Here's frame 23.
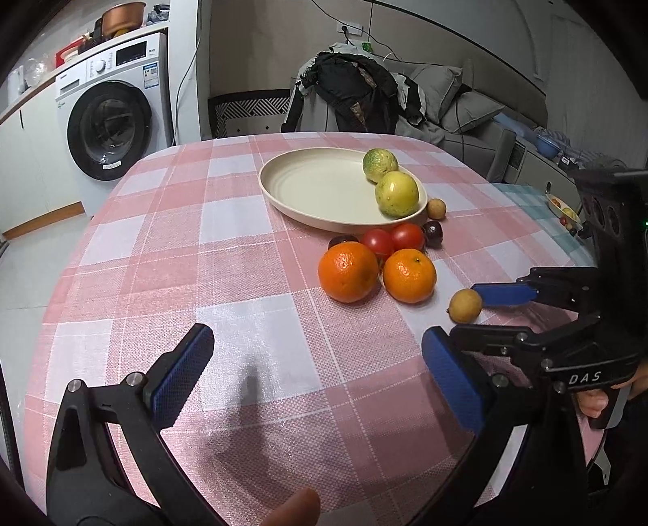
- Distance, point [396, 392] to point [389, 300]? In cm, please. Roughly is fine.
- About 7 centimeters
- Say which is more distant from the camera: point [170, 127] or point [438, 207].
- Point [170, 127]
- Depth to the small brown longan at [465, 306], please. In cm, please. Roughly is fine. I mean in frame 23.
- About 16 centimeters
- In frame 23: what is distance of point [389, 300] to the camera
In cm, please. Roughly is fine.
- About 19 centimeters
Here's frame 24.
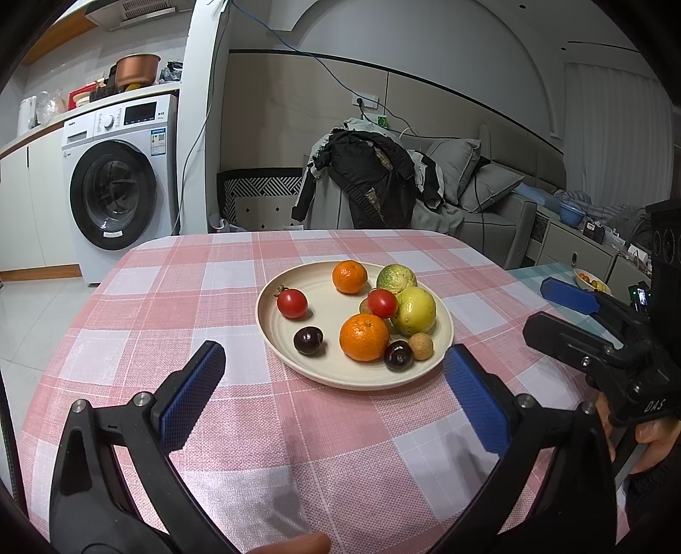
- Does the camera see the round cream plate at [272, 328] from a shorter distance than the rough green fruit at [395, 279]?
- Yes
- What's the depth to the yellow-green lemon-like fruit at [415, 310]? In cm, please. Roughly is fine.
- About 23 centimeters
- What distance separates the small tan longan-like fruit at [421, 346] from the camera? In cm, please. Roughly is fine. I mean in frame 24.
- About 21 centimeters
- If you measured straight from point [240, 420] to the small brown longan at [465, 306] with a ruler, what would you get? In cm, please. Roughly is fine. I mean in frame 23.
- About 17 centimeters
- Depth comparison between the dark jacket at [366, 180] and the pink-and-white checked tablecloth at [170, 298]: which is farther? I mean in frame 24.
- The dark jacket
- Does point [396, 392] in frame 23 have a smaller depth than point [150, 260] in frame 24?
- Yes
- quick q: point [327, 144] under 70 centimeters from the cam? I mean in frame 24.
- No
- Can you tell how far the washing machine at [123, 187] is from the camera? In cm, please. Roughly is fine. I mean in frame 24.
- About 94 centimeters
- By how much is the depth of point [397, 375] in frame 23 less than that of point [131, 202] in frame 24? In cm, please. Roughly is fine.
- 79 centimeters
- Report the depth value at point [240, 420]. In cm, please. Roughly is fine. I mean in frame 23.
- About 12 centimeters
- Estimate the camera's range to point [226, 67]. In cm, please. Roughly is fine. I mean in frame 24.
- About 108 centimeters
